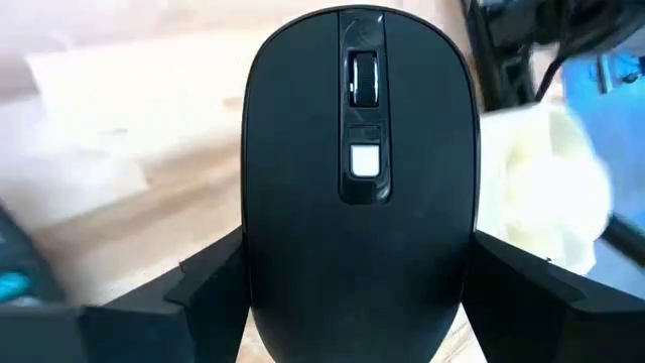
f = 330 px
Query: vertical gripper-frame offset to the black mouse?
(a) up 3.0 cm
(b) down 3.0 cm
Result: a
